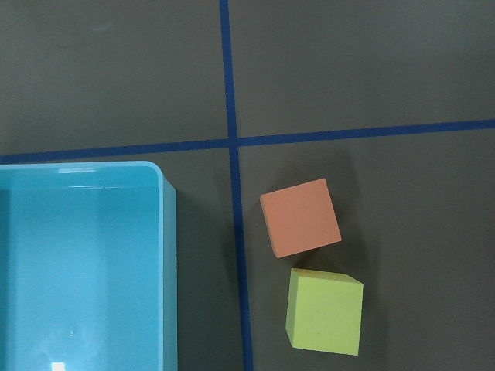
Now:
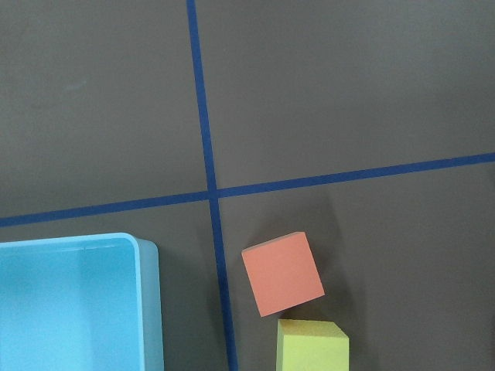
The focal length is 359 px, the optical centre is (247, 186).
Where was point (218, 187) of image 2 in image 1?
[238, 136]
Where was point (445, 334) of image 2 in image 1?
[456, 293]
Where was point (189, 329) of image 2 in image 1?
[203, 273]
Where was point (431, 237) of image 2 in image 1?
[449, 197]
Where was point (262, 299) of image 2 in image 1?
[279, 240]
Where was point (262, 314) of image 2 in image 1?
[278, 256]
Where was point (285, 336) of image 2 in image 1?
[300, 278]
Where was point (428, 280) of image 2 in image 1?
[442, 239]
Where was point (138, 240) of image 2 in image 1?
[162, 172]
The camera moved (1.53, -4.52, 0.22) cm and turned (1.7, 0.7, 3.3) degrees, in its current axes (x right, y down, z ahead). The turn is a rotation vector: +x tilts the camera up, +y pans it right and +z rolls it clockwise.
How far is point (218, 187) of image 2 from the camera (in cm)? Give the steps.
In image 1: (238, 136)
Lens distortion: small
With the camera's turn undone = (238, 136) rotated by (-1.7, -0.7, -3.3) degrees = (231, 148)
Disparity in y = 148 - 187 = -39 px
Pixels from centre = 148 - 186 = -38 px
Depth = (focal length · move down - pixels from centre · move ahead) / disparity = (359 · (-4.52) - (-38) · 0.22) / (-39) = (-1622.68 - (-8.36)) / (-39) = -1614.32 / (-39) = 41.4 cm
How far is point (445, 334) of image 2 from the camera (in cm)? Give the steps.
In image 1: (456, 293)
Lens distortion: small
With the camera's turn undone = (456, 293) rotated by (-1.7, -0.7, -3.3) degrees = (458, 292)
Disparity in y = 292 - 334 = -42 px
Pixels from centre = 292 - 186 = 106 px
Depth = (focal length · move down - pixels from centre · move ahead) / disparity = (359 · (-4.52) - 106 · 0.22) / (-42) = (-1622.68 - 23.32) / (-42) = -1646 / (-42) = 39.2 cm
